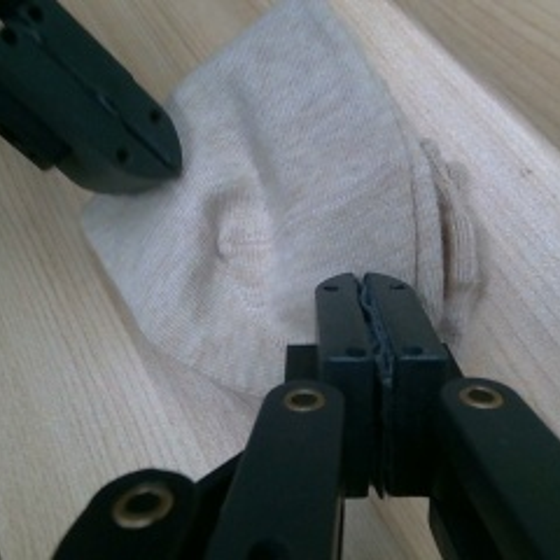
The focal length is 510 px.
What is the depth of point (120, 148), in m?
0.105
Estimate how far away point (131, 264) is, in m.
0.125
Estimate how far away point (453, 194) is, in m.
0.126
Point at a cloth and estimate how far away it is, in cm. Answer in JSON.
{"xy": [311, 197], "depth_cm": 10.2}
